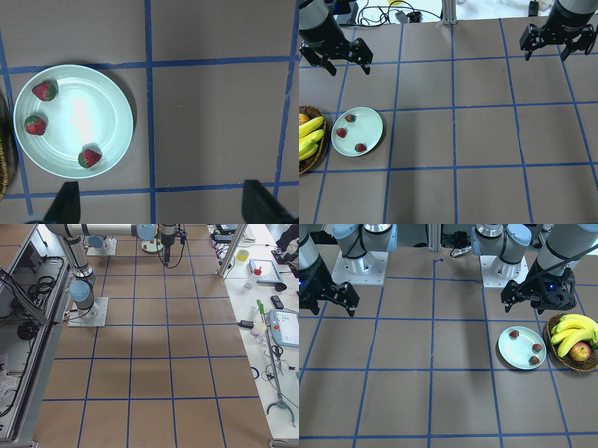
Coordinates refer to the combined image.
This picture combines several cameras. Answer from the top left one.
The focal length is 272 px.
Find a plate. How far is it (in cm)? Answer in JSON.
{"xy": [90, 109], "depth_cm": 46.3}
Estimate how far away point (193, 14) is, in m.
0.43
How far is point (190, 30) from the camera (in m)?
0.43
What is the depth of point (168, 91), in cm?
46.3
